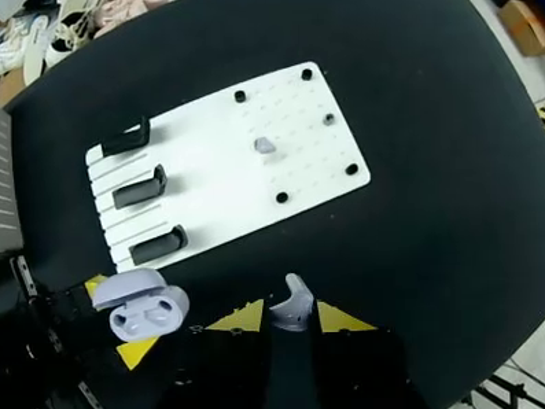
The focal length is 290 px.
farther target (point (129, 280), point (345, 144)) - Point (345, 144)
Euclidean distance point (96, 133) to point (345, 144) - 12 inches
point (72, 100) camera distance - 12 inches
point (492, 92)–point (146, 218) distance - 20 inches
